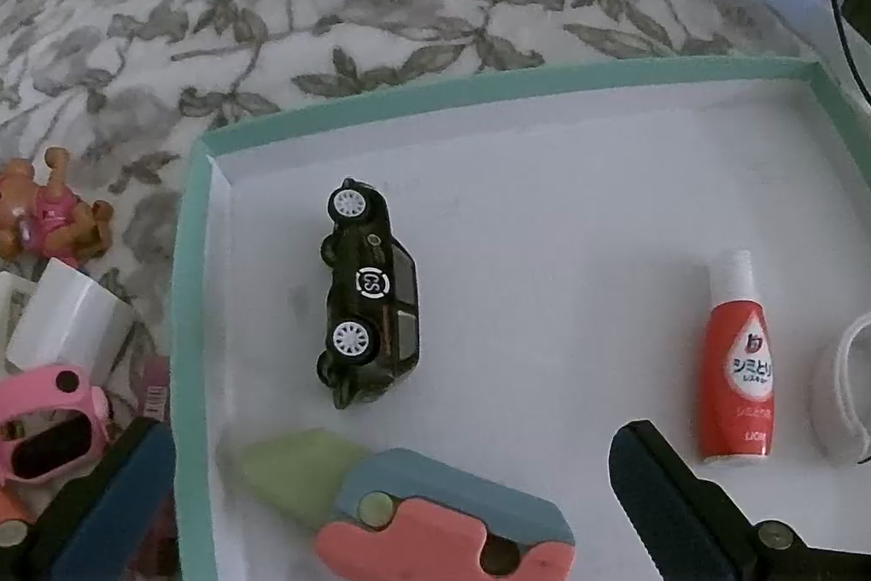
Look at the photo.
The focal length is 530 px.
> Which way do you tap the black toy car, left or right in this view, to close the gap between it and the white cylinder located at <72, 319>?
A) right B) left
B
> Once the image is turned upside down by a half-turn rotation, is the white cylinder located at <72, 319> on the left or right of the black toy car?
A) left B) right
B
